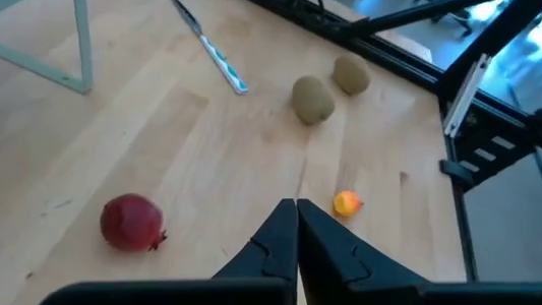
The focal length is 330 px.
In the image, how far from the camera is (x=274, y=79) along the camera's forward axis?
1.628 feet

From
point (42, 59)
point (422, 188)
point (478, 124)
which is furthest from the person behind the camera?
point (478, 124)

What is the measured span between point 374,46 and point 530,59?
3.71 meters

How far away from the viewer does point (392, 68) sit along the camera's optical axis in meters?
0.64

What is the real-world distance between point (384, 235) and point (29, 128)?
0.40 metres

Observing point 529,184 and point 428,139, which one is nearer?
point 428,139

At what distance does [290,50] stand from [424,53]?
14.17 inches

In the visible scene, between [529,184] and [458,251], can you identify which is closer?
[458,251]

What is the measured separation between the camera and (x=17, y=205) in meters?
0.27

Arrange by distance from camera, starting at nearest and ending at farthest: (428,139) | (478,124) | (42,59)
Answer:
(42,59) → (428,139) → (478,124)

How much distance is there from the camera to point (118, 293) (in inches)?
1.36

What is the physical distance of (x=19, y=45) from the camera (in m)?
0.36

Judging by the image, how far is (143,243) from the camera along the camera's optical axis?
263 millimetres

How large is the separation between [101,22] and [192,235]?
0.32 meters

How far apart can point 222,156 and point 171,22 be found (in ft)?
0.80

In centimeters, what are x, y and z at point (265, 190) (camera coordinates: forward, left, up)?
(37.3, 0.6, -4.3)

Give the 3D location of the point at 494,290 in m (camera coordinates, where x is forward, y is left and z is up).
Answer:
(0.035, -0.024, -0.015)

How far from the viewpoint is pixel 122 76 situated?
1.290 ft

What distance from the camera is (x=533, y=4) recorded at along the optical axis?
515 millimetres

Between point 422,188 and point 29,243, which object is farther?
point 422,188

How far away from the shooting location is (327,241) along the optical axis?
0.07m

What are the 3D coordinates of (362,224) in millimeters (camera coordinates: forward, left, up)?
(396, -109, -86)

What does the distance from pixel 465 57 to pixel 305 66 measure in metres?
0.30
